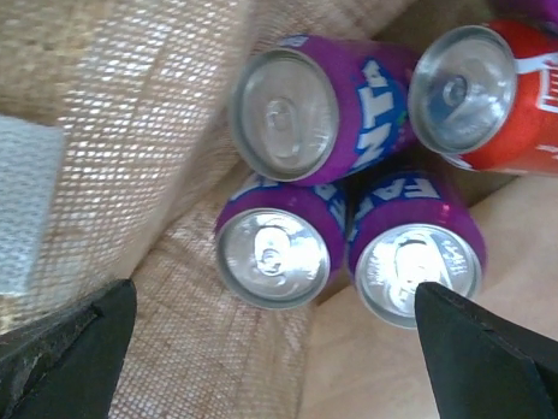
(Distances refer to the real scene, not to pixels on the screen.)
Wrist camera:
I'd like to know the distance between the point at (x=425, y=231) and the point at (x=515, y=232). 8.6cm
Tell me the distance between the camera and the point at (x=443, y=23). 26.4cm
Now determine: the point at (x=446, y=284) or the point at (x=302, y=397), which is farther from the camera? the point at (x=302, y=397)
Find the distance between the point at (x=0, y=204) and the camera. 10.1cm
